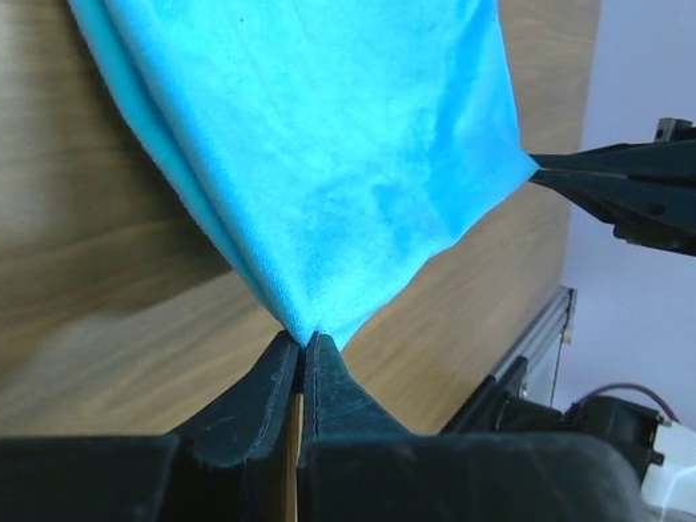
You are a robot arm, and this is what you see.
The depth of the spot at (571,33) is 55 cm.
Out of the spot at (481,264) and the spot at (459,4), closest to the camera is the spot at (459,4).
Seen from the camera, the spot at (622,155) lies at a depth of 30 cm.
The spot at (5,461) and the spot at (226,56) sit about 15 cm from each other.
